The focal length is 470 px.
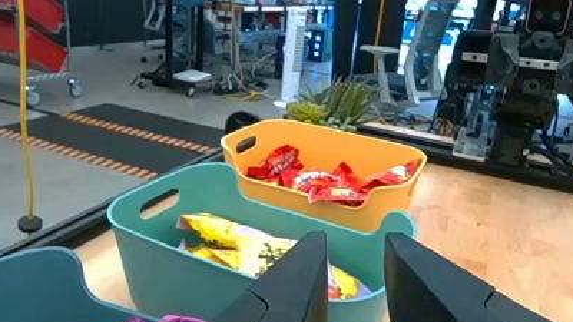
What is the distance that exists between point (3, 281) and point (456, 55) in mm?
508

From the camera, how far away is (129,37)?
509.9cm

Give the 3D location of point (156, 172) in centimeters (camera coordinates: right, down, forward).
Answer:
(-74.3, 6.7, 274.9)

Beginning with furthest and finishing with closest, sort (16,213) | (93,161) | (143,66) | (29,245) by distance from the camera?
(143,66)
(93,161)
(16,213)
(29,245)

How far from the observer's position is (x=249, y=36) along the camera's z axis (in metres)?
4.708

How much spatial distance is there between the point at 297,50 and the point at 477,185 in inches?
146.46

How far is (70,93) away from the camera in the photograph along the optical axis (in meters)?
4.131

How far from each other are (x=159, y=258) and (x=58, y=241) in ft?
0.555

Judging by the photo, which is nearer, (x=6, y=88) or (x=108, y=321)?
(x=108, y=321)

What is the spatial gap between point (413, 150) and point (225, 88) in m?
4.312

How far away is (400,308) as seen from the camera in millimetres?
89

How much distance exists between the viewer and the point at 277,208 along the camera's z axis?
41.4 cm

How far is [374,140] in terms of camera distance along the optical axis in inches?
21.36

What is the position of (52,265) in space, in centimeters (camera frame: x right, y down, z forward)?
(-13.4, 6.0, 27.5)

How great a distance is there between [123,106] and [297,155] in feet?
12.157

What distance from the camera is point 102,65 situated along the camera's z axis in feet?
17.153

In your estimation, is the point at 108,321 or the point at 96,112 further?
the point at 96,112

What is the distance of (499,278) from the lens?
1.403 feet

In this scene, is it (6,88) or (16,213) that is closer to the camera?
(16,213)

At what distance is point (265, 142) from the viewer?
22.60 inches

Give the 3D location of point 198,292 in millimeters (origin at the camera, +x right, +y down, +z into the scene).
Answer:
(-54, 81, 290)

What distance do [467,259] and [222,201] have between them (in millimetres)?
250

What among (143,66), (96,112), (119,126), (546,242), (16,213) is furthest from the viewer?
(143,66)
